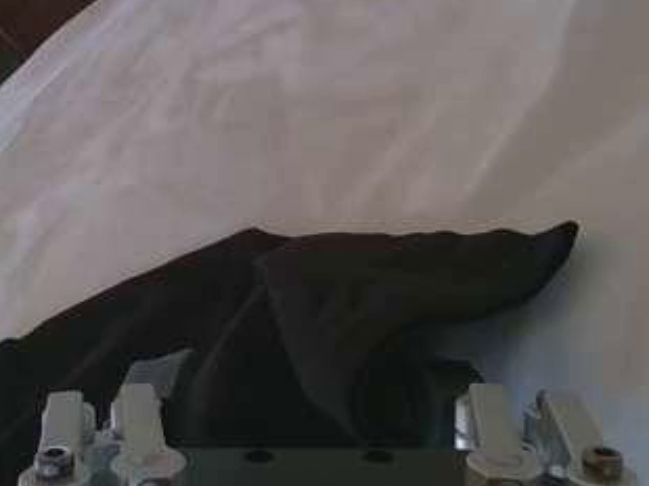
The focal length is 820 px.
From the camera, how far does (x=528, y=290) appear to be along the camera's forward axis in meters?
0.220

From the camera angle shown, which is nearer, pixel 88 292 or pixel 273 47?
pixel 88 292

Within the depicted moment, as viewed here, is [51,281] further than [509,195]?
Yes

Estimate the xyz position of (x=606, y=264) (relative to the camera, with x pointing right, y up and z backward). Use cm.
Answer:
(7.2, -0.5, -21.8)

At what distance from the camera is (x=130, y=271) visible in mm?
439

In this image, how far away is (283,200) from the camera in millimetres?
400

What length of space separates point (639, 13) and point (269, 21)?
318 mm

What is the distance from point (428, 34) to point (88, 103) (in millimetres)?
502

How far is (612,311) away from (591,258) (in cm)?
2.0

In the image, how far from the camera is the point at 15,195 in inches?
28.82

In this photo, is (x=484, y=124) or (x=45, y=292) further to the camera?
(x=45, y=292)

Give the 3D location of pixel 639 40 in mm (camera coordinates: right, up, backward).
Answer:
(115, 74, -305)

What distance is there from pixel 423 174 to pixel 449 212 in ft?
0.130

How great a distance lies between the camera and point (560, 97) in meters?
0.309

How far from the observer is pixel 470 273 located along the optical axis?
8.92 inches

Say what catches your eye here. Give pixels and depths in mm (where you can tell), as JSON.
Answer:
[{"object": "sheet", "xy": [603, 57], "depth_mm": 311}, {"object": "bunched black sleeve", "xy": [352, 290]}]

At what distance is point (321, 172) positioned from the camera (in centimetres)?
39.6

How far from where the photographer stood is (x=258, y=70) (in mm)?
532
